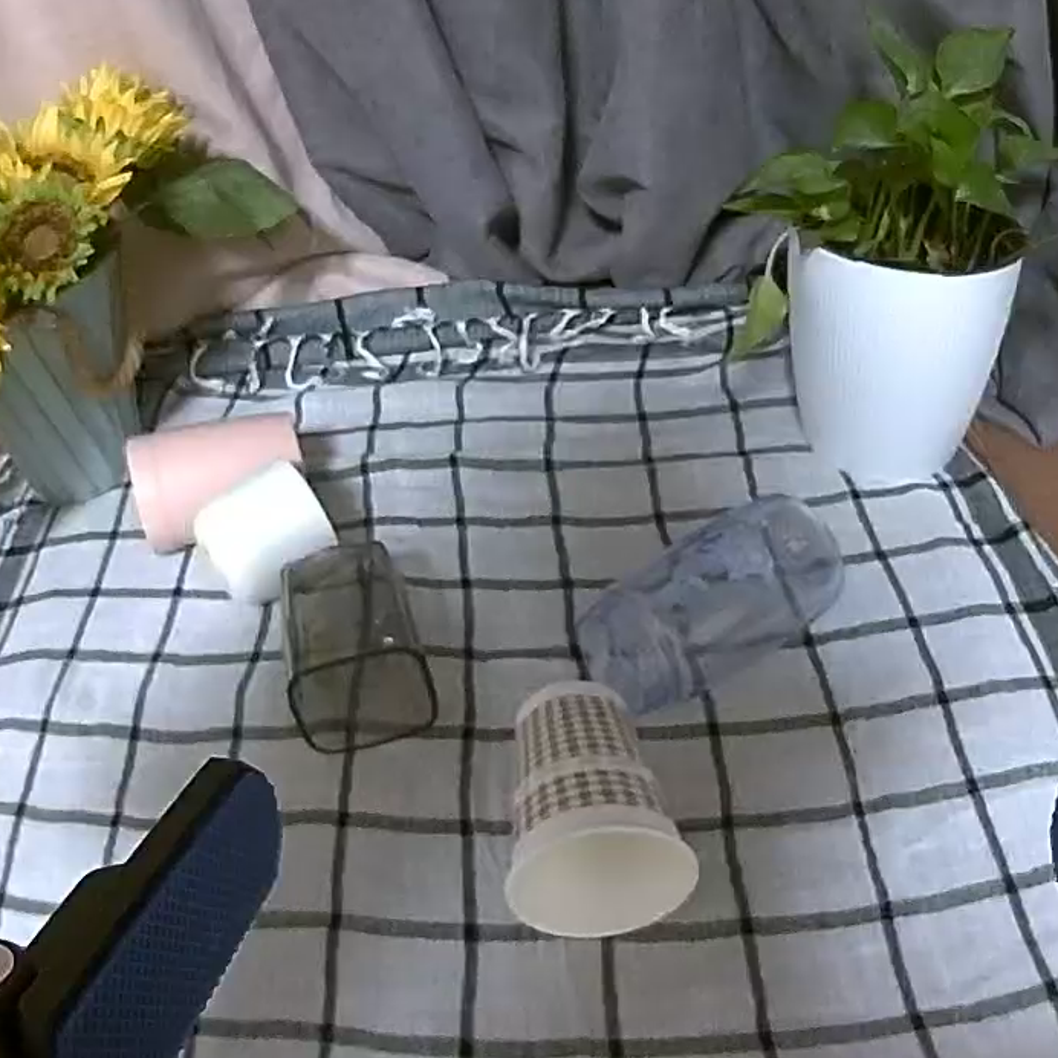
- How much jaw opening does the white plant pot require?
(A) 0.194 m
(B) 0.072 m
(C) 0.318 m
(D) 0.119 m
- (D)
- which is deeper the pink cup at [194, 460] or the white cup at [603, 861]
(A) the white cup
(B) the pink cup
- (B)
